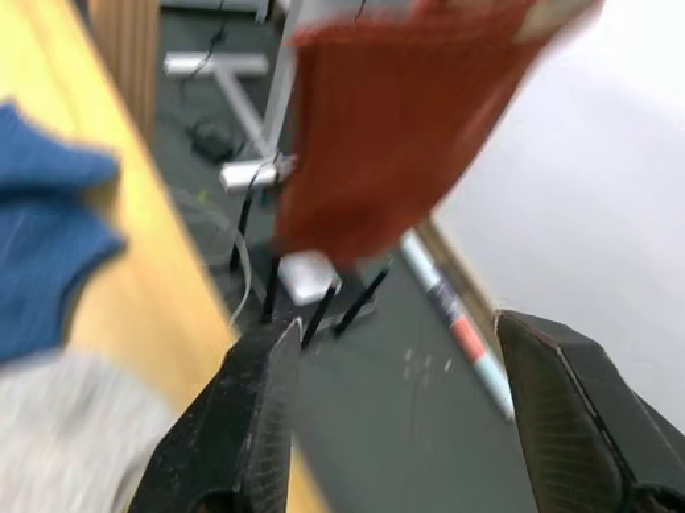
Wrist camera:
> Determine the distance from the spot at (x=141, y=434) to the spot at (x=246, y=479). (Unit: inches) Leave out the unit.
6.7
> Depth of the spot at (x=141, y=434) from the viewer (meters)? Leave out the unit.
0.209
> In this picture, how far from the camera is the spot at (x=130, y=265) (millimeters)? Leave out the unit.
267
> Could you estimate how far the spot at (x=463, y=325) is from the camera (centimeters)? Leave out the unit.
113.7
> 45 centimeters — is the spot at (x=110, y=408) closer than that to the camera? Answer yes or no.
yes
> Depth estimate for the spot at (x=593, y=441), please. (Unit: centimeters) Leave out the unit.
6.2
